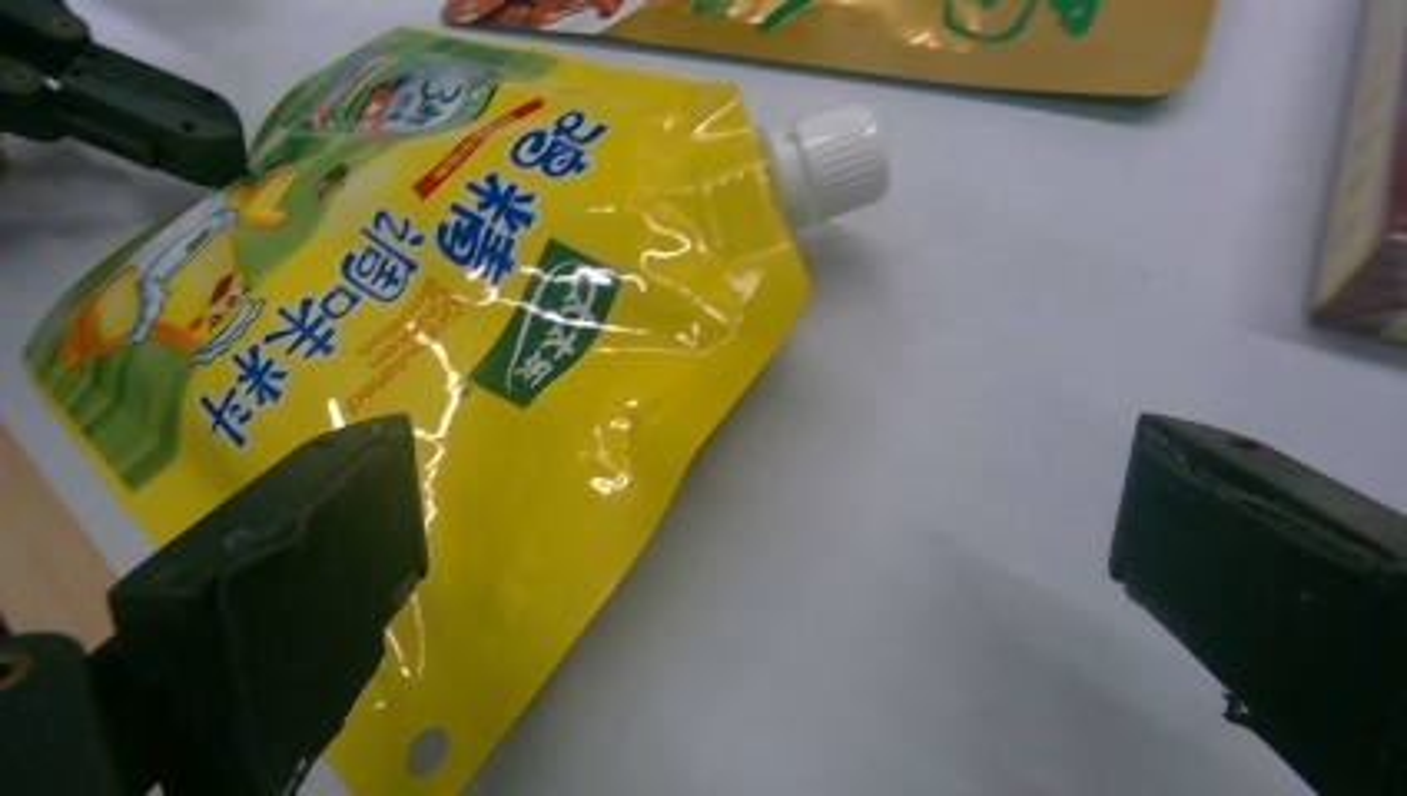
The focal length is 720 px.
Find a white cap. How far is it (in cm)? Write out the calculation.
Location: (827, 150)
Edges: (773, 181), (882, 150)
Apparent size = sqrt((882 - 773)^2 + (181 - 150)^2) = 113 px
Actual size: about 2.1 cm
Distance from the camera = focal length * actual size / apparent size = 720 * 2.1 / 113 = 13.4 cm
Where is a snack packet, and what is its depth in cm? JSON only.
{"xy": [496, 260], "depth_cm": 14.9}
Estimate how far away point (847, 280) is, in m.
0.157
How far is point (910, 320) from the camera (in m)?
0.149
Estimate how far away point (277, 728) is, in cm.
6.2
